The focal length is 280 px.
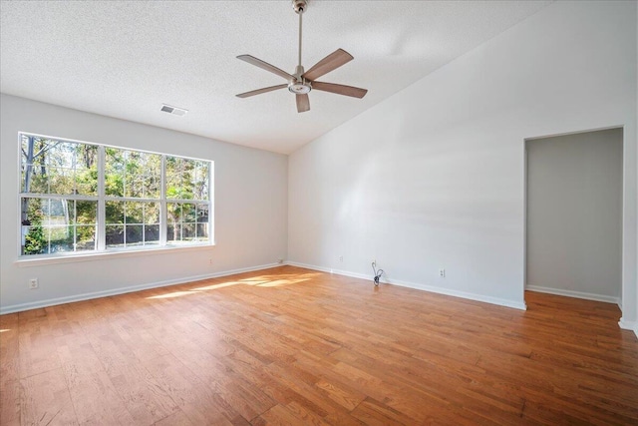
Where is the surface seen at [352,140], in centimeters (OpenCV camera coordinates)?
(67, -146, 556)

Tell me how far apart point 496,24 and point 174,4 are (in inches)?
152

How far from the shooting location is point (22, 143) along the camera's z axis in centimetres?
361

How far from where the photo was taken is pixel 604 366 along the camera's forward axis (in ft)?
7.50

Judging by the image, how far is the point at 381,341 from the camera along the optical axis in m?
2.73

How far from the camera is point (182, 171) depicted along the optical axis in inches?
202

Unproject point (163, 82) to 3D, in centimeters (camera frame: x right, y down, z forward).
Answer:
(-199, -167, 355)

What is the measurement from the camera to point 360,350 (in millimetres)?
2547

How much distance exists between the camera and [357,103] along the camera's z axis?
4957 mm

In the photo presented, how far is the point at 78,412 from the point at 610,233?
6.17 metres

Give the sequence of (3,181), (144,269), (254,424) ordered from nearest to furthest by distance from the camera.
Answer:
1. (254,424)
2. (3,181)
3. (144,269)

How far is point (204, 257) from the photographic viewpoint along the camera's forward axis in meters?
5.30

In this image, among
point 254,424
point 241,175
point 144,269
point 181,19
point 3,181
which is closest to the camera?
point 254,424

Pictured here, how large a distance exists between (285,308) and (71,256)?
3053 mm

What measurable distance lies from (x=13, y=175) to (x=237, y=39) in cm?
330

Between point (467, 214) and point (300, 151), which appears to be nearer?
point (467, 214)

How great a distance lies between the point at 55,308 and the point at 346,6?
5106mm

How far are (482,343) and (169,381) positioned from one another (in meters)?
2.79

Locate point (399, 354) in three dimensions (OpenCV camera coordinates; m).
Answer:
(0.72, 1.27, 2.48)

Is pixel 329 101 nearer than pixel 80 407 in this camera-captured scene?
No

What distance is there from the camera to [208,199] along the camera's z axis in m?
5.48

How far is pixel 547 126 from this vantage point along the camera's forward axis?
3.54m

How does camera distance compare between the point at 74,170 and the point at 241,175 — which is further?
the point at 241,175
